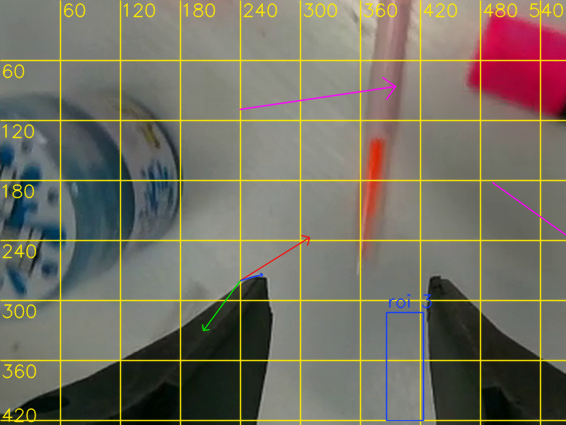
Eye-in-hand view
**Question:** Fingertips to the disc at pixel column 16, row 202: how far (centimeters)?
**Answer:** Close to 9.7 centimetres.

